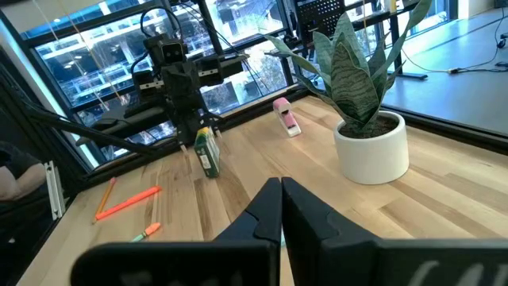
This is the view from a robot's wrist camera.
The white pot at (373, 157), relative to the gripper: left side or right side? right
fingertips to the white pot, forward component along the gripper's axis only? approximately 0.219 meters
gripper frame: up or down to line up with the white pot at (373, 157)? down
